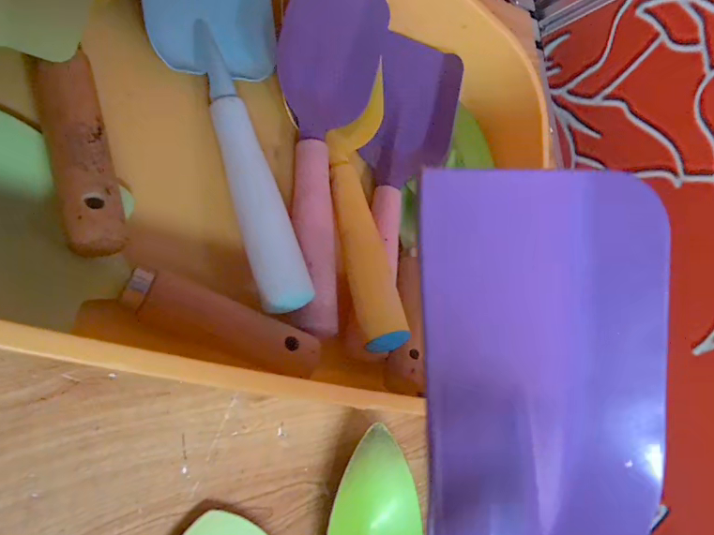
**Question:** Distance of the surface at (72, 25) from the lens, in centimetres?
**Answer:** 28.7 centimetres

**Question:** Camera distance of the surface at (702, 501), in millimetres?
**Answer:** 563 millimetres

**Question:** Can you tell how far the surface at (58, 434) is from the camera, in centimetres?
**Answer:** 28.2 centimetres

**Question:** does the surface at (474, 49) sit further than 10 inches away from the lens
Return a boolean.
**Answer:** true

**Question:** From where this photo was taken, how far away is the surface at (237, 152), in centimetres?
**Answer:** 32.2 centimetres

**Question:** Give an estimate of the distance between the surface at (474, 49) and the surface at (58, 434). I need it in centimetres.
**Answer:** 31.9 centimetres

